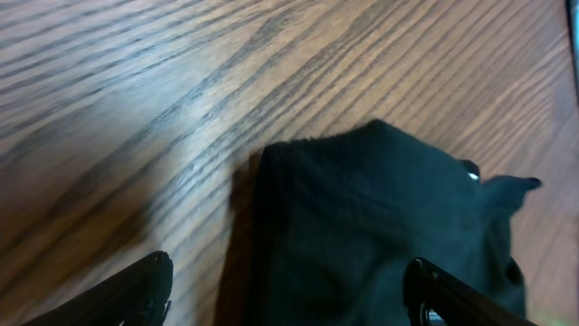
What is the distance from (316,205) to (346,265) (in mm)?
37

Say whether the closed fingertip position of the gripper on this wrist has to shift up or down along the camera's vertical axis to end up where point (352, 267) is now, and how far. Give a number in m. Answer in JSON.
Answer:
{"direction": "down", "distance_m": 0.020}

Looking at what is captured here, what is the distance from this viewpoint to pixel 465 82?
0.204 m

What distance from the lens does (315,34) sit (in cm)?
14.3

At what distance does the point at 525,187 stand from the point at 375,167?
6.92 inches

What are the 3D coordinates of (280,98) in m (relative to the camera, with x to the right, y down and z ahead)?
(-0.005, -0.030, 0.136)

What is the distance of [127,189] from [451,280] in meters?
0.108

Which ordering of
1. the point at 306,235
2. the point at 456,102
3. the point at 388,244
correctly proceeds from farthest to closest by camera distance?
1. the point at 456,102
2. the point at 388,244
3. the point at 306,235

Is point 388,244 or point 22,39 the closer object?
point 22,39

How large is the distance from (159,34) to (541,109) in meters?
0.311

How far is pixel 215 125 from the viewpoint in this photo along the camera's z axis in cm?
12.2

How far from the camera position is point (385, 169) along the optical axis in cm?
16.2

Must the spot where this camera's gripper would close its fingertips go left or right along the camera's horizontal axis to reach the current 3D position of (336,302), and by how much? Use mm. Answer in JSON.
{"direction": "right", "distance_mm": 25}

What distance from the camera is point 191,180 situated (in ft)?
0.388

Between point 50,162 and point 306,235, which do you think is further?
point 306,235

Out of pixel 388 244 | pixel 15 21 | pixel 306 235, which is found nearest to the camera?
pixel 15 21

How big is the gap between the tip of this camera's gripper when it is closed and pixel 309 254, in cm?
4.7

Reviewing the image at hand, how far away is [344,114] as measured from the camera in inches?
6.06

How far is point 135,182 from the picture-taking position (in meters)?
0.109

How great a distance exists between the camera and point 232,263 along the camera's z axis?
0.128 m

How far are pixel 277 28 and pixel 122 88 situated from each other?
0.231ft

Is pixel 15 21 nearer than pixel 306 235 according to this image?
Yes

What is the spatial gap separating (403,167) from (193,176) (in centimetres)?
11.5

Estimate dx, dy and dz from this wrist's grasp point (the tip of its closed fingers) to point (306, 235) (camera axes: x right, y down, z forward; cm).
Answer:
(0.8, 0.0, 4.3)

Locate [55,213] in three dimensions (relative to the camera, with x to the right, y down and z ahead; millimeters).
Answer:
(-79, 17, 98)

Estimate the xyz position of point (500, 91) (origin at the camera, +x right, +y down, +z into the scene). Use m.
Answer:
(0.163, -0.056, 0.226)

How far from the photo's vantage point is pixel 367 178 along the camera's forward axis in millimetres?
156
